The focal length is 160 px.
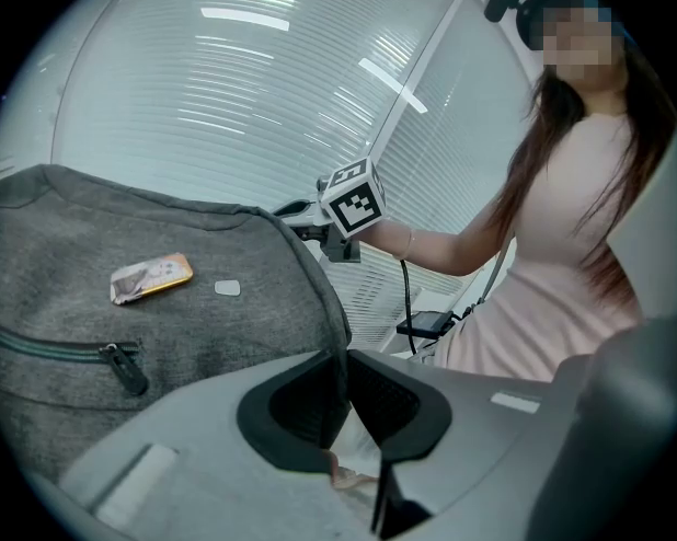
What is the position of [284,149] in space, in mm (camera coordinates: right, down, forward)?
(-140, -313, 361)

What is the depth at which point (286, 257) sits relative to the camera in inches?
7.03

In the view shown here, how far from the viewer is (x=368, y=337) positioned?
2.932ft

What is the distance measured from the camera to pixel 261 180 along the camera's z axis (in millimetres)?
384

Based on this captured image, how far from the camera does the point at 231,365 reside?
8.6 centimetres

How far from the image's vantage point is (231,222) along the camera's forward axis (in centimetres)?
20.5

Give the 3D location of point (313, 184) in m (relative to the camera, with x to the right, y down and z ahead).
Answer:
(-0.069, -0.243, 0.434)

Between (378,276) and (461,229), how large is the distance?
512mm

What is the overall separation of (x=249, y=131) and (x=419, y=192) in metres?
0.561

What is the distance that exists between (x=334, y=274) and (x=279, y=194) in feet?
1.053

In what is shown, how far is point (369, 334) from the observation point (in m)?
0.876

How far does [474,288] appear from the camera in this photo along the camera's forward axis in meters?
0.982

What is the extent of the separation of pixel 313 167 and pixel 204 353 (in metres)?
0.471

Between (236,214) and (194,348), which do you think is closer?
(194,348)

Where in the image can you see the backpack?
[153,321]

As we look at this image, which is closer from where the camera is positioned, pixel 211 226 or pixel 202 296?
pixel 202 296

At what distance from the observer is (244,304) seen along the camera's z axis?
0.404ft

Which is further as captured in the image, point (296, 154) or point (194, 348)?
point (296, 154)
